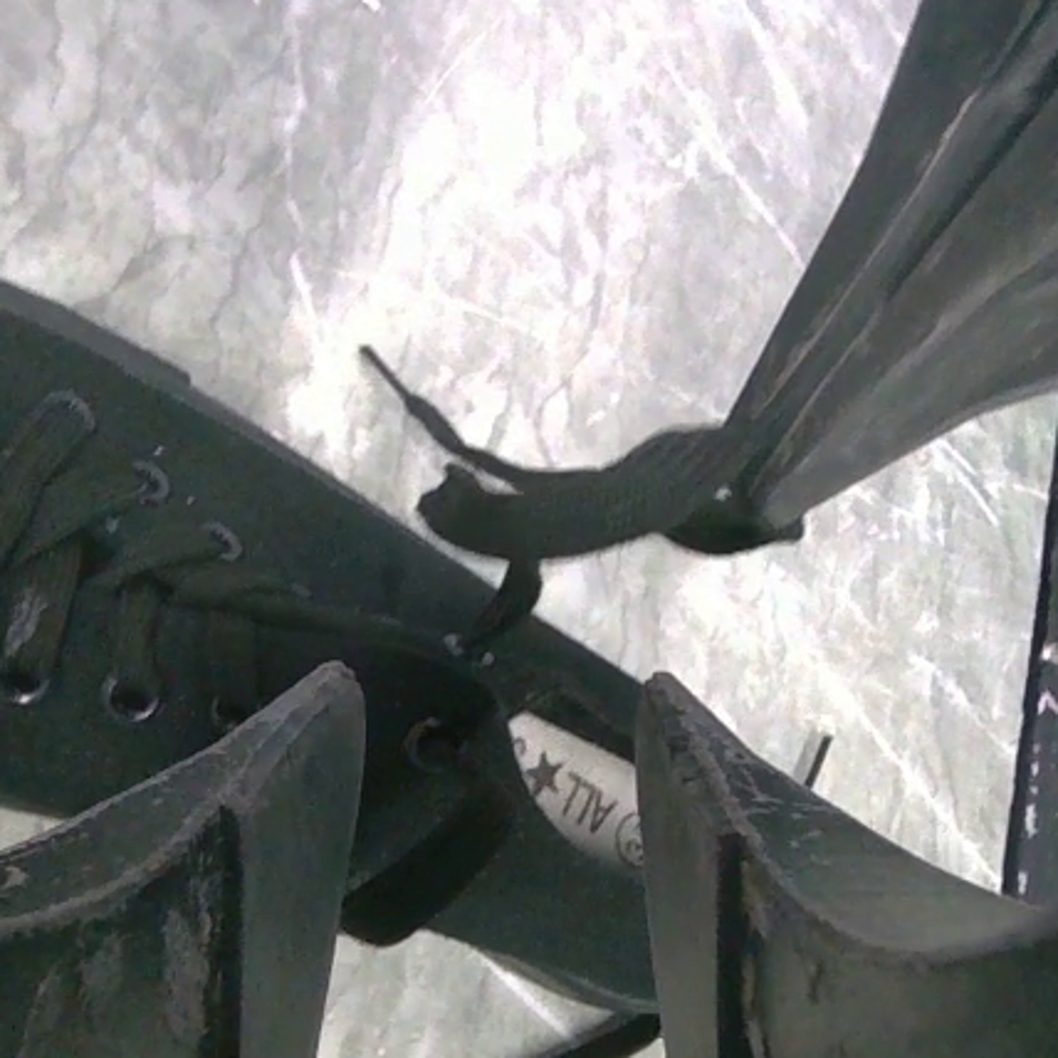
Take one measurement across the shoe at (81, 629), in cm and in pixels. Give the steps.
Real span ≈ 8.4 cm
Edges: (23, 807), (169, 363)
Span in the image = sqrt((169 - 23)^2 + (807 - 363)^2) = 467 px
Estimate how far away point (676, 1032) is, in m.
0.12
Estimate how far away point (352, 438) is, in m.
0.25
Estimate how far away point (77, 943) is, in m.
0.06
